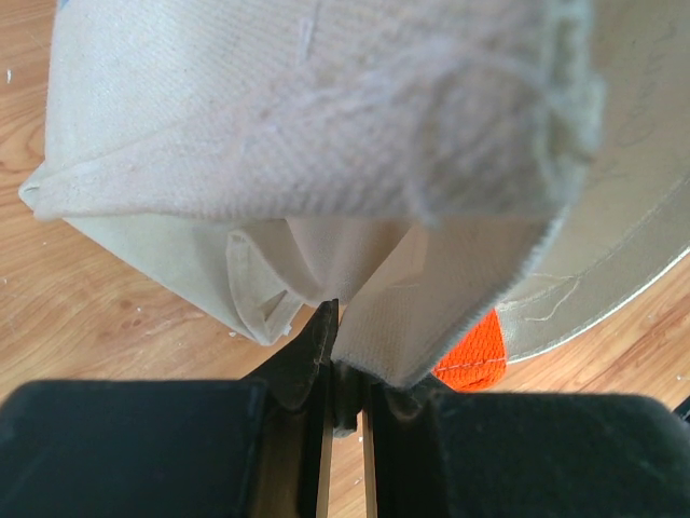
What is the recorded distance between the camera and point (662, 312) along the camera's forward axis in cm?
33.7

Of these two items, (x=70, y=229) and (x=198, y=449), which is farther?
(x=70, y=229)

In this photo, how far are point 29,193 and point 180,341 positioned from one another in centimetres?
10.5

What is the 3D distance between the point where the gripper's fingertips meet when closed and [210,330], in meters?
0.117

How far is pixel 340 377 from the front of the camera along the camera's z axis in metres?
0.102

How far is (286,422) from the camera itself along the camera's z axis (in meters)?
0.045

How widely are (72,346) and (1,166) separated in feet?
0.317

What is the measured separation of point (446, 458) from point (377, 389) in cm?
4.8

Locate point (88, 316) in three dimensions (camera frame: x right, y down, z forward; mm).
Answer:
(-137, 28, 217)

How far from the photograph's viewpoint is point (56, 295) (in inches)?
8.39

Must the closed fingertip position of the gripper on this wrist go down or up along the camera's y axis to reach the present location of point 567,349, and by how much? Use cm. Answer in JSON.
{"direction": "down", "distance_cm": 4.5}

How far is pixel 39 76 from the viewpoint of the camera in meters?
0.213

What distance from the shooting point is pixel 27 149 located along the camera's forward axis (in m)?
0.211

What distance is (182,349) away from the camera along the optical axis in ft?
0.756

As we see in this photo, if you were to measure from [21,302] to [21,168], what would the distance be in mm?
67

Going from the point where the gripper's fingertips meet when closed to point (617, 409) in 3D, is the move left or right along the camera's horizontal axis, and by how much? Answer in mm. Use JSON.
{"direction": "right", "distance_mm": 22}

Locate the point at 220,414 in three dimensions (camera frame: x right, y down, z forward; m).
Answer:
(-0.010, 0.012, 0.033)

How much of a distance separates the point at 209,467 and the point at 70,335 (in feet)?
0.753

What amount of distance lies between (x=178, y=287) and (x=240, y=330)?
1.58 inches

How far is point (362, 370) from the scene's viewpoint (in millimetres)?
97

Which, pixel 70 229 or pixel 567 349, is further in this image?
pixel 567 349

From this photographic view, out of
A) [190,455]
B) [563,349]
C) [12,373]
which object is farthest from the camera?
[563,349]

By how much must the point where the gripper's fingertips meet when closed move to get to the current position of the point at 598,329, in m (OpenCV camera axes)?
(0.189, 0.032, 0.168)

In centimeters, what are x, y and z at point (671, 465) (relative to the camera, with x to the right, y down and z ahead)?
(2.3, 1.5, 3.0)

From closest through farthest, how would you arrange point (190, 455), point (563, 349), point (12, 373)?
point (190, 455)
point (12, 373)
point (563, 349)

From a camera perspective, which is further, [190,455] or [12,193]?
[12,193]

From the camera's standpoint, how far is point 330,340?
0.354 feet
